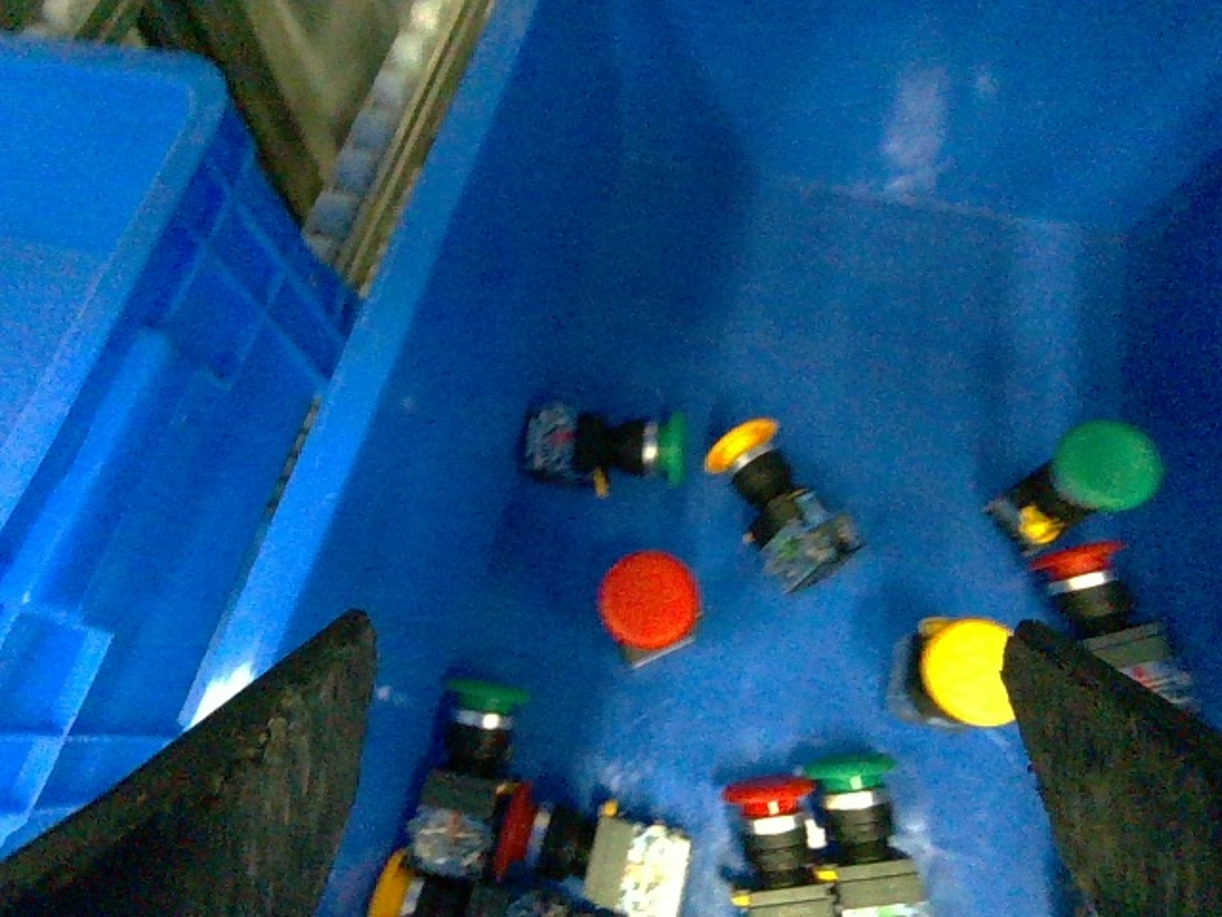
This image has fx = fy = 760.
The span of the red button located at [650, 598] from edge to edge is 4.0 centimetres.
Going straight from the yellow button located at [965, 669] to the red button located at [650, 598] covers 12.2 centimetres.
